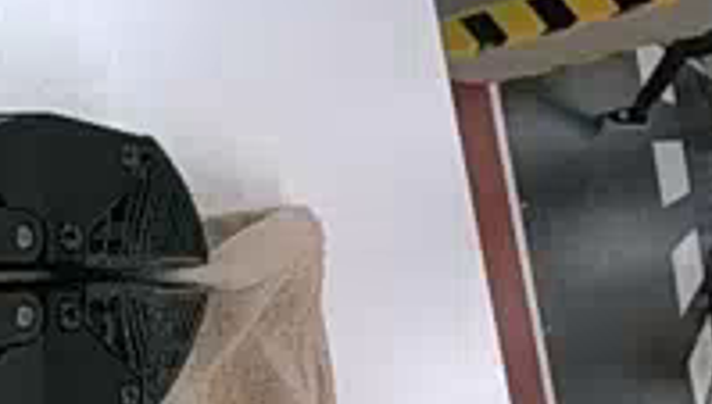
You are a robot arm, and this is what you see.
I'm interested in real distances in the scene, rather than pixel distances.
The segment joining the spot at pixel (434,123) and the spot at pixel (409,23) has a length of 6.0 centimetres.
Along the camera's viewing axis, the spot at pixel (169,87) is 29.4 centimetres out.
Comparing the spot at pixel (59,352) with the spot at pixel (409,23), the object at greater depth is the spot at pixel (409,23).
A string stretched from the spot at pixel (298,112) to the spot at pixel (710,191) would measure 861.6 centimetres.
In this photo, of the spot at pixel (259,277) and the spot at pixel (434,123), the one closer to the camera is the spot at pixel (259,277).
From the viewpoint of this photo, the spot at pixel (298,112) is 35.9 centimetres away.
